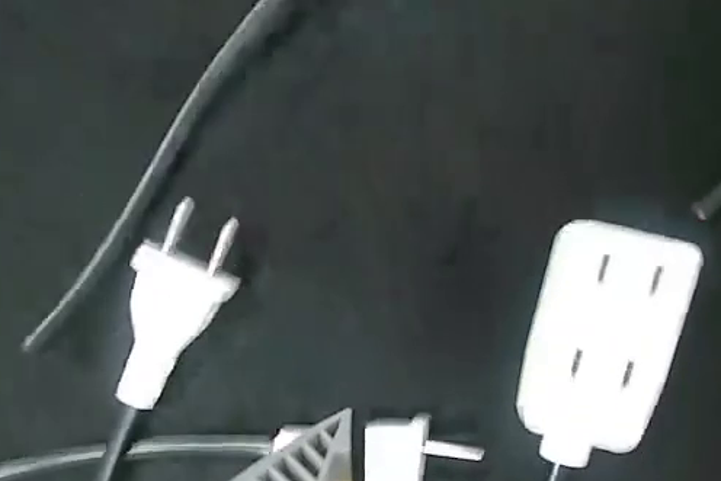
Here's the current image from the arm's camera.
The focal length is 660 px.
<question>Give your best guess for how wide the outlet socket is.</question>
<answer>1.2 inches.</answer>
<question>Actual length of the outlet socket, please.</question>
<answer>2.2 inches.</answer>
<question>Estimate how far the outlet socket at column 611, row 329 lies from the loose plug at column 406, row 471 in the physical scene.</question>
<answer>2.3 inches.</answer>
